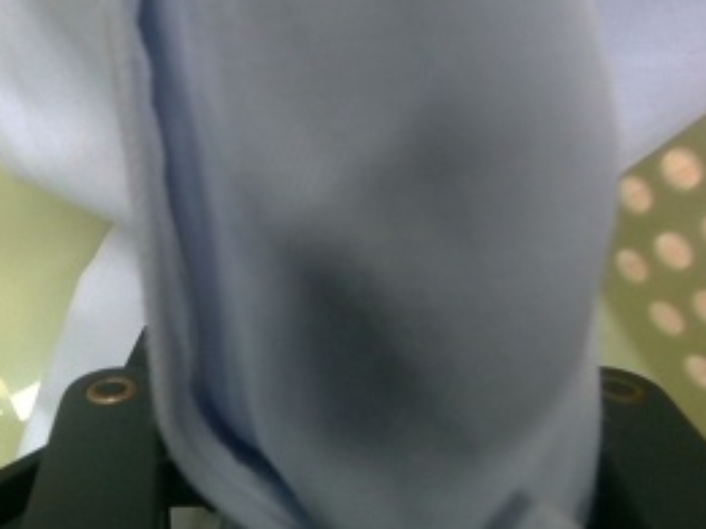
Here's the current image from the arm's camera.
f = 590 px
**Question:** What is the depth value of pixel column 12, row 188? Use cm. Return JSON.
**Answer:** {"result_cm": 16}

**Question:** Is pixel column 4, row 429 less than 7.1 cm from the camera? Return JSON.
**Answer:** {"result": false}

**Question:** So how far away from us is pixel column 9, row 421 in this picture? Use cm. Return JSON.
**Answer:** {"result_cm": 15}

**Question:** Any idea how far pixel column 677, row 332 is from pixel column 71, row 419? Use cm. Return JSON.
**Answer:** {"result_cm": 14}

